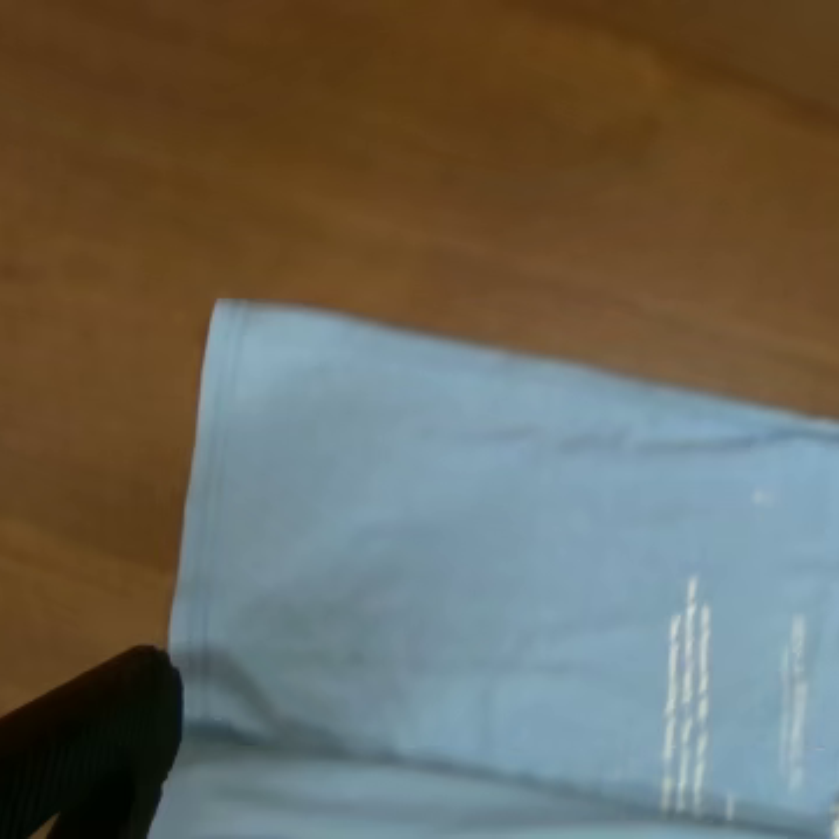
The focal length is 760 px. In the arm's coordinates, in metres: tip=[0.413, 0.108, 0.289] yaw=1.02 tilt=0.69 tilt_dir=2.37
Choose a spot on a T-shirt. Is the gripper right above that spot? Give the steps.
T-shirt: at (560, 581)
Going straight down, the gripper lands at: (417, 612)
Error right in the picture ≈ 0.073 m
Error up in the picture ≈ 0.015 m
Picture right, in the arm's axes = (cos(yaw), sin(yaw)) = (cos(1.02), sin(1.02)) = (0.523, 0.852)
Picture up, in the arm's axes = (-sin(yaw), cos(yaw)) = (-0.852, 0.523)
Move = error right × picture right + error up × picture up = 0.073 × (0.523, 0.852) + 0.015 × (-0.852, 0.523) = (0.025, 0.070) m
New position = tip + move = (0.413, 0.108) + (0.025, 0.070) = (0.438, 0.178) m
Distance to move = √(0.025² + 0.070²) = 0.074 m
Lined up (within 0.02 m)? 0.074 ≥ 0.02, so no
